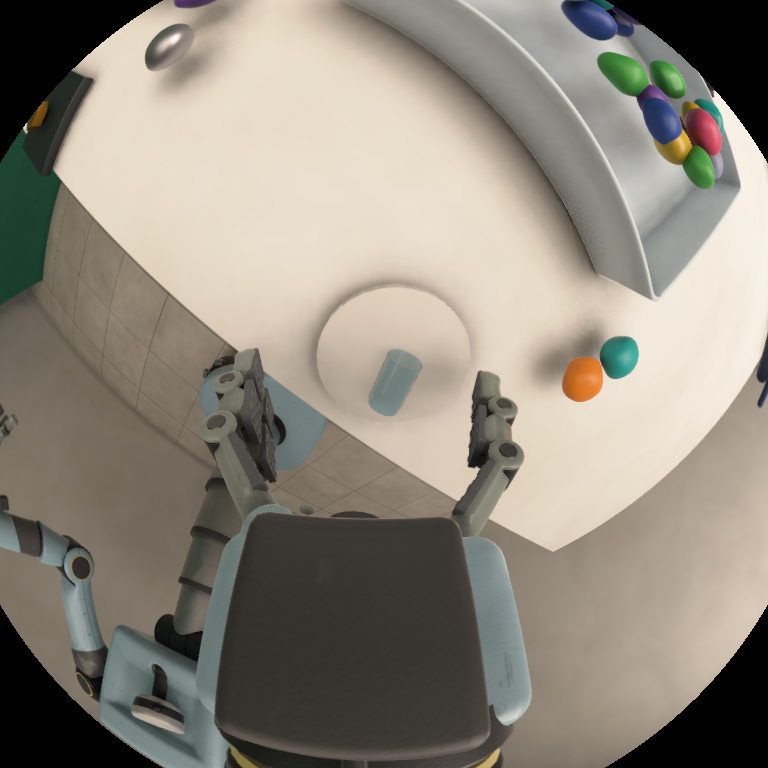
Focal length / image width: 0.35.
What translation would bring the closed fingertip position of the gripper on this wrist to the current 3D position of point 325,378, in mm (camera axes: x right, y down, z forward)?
(-31, -3, 29)

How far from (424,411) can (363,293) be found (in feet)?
0.31

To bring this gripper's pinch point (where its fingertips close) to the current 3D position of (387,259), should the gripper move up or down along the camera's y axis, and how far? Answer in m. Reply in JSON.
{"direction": "up", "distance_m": 0.073}

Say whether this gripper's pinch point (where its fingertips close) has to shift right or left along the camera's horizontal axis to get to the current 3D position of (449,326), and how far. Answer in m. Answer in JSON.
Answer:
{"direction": "right", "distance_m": 0.047}

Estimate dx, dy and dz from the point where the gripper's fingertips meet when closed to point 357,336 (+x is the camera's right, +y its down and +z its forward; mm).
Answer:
(-8, -28, 13)

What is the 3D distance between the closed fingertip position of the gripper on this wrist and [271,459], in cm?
6.6

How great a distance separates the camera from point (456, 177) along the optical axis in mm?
118

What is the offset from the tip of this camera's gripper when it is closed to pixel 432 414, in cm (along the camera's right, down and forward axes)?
(4.8, 2.6, 7.0)

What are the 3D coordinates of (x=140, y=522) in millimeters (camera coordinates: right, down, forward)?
(-1274, 725, 842)

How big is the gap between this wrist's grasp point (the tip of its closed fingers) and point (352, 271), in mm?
68

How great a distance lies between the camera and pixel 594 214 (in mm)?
98

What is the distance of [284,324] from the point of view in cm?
16.8

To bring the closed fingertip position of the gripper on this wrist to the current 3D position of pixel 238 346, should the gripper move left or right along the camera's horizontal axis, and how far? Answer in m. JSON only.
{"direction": "left", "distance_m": 0.099}

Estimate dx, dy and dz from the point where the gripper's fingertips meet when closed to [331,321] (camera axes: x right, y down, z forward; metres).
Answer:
(-0.023, -0.036, 0.007)

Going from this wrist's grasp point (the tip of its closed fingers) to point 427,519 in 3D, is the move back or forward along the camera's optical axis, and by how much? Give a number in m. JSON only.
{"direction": "back", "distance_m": 0.111}

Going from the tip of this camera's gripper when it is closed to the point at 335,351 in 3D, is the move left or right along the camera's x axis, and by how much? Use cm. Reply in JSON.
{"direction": "left", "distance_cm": 2.2}

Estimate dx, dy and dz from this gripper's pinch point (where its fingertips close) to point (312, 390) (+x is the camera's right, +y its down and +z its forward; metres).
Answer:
(-0.047, 0.006, 0.054)

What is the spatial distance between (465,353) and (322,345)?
0.298ft

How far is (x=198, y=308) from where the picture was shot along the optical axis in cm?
15.6

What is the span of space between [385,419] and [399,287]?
0.10m
